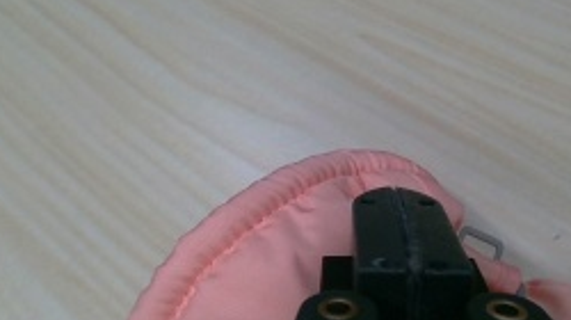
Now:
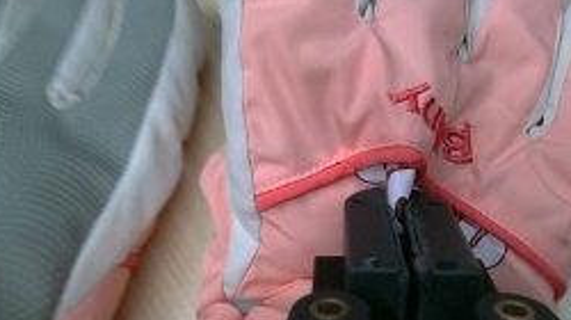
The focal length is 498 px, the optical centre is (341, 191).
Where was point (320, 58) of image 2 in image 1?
out of view
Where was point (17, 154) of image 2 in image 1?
out of view
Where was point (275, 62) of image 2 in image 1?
out of view
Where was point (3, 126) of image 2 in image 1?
out of view
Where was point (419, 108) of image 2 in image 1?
out of view
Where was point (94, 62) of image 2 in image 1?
out of view
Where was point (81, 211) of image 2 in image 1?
out of view
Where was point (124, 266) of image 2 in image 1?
out of view
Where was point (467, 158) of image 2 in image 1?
out of view
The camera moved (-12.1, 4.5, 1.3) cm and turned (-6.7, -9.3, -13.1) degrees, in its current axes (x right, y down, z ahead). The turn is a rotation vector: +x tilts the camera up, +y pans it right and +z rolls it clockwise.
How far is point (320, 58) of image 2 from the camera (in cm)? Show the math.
In image 1: out of view, so can't triangulate
Depth ≈ 9.6 cm
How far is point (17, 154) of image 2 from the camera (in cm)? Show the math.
In image 1: out of view, so can't triangulate
Depth ≈ 12.0 cm
